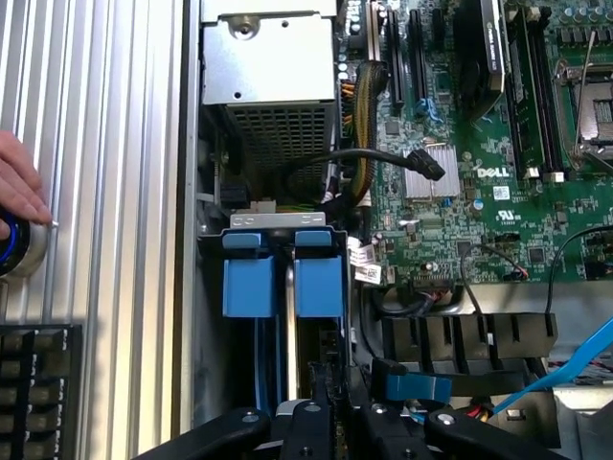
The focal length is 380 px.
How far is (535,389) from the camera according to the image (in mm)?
188

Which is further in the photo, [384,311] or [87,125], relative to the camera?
[87,125]

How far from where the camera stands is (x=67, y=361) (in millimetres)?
304

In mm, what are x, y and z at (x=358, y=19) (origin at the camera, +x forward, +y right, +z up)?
(343, 48, 197)

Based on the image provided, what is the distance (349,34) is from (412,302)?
9.64 inches

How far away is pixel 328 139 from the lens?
22.0cm

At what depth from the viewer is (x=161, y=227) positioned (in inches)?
13.57

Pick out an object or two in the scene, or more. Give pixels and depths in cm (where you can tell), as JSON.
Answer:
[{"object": "blue ring", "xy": [13, 233]}, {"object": "disk", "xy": [319, 277], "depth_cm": 17.3}]

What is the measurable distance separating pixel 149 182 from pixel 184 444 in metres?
0.30

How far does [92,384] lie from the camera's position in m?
0.32

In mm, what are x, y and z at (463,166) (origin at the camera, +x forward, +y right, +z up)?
(322, 135, 59)

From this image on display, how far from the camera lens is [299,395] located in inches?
6.66

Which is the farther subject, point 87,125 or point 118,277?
point 87,125

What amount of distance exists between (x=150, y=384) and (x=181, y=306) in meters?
0.21

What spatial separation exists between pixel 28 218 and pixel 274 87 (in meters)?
0.26

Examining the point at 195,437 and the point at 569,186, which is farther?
the point at 569,186

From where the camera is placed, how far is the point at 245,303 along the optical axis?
0.17 meters

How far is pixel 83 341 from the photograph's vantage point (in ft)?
1.07
